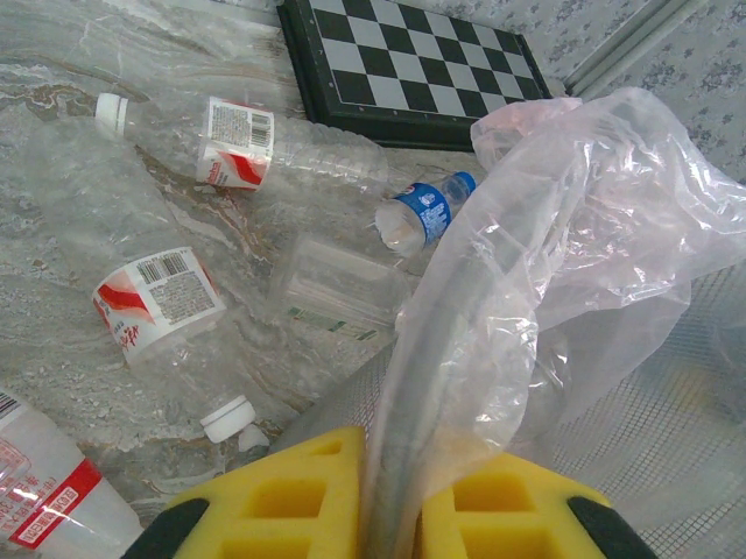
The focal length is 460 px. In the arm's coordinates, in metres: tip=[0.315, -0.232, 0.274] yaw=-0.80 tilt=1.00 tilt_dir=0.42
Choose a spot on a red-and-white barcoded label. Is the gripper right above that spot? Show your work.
Red-and-white barcoded label: at (156, 305)
Where the gripper would land: (385, 452)
Gap right in the picture ≈ -0.050 m
Gap up in the picture ≈ 0.098 m
Picture right, in the arm's axes = (cos(yaw), sin(yaw)) = (cos(-0.80), sin(-0.80)) = (0.697, -0.717)
Picture up, in the arm's axes = (-sin(yaw), cos(yaw)) = (0.717, 0.697)
Move = gap right × picture right + gap up × picture up = -0.050 × (0.697, -0.717) + 0.098 × (0.717, 0.697) = (0.035, 0.104) m
New position = tip + move = (0.315, -0.232) + (0.035, 0.104) = (0.350, -0.128) m
Length of the move = √(0.035² + 0.104²) = 0.110 m
Lined up (within 0.02 m)? 0.110 ≥ 0.02, so no
